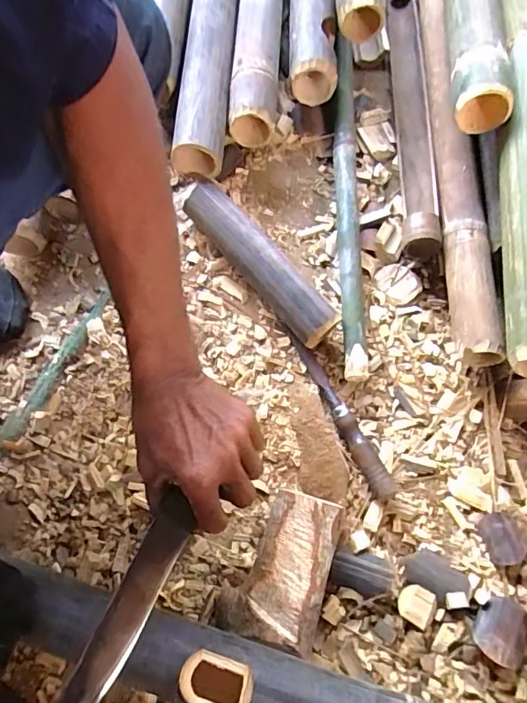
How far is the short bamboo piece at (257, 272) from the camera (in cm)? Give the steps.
Edge pixels: (190, 187), (326, 336)
True span ≈ 25.1 cm
Span in pixels = √((326 - 190)² + (336 - 187)²) = 202 px
Focal length ≈ 490 px
Distance = focal length · true span / span in pixels = 490 · 25.1 / 202 = 60.9 cm
